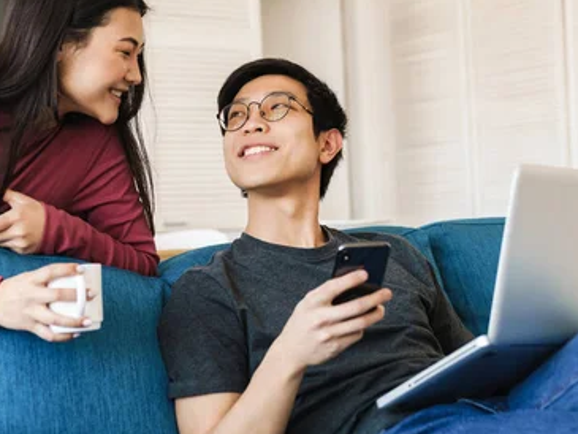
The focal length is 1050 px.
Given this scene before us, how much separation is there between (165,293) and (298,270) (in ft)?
0.76

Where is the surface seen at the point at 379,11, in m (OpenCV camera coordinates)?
(0.54, -1.23, 6.33)

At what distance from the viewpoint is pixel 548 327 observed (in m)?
1.50

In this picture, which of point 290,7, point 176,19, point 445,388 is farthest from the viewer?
point 290,7

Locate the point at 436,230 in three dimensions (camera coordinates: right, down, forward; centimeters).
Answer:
(30, 3, 219)

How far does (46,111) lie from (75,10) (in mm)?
184

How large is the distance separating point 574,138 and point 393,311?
3.74m

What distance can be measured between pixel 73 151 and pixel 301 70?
1.56ft

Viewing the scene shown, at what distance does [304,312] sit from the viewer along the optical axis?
142 centimetres

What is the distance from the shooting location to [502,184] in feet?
18.5

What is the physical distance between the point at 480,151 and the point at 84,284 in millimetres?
4621

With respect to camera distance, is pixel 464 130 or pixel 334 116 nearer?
pixel 334 116

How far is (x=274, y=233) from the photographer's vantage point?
195 cm

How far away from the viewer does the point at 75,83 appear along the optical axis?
1.82m

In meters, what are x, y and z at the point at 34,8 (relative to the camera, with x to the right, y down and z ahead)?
(-0.44, -0.36, 1.78)

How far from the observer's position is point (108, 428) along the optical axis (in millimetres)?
1555

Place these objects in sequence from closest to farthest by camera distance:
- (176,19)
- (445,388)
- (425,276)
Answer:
(445,388) → (425,276) → (176,19)

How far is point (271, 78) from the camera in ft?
6.66

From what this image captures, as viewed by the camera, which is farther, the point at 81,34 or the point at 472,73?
the point at 472,73

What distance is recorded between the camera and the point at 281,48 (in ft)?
20.8

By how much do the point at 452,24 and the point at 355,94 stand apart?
772mm

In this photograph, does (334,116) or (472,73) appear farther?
(472,73)

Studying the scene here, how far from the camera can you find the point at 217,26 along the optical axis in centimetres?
525
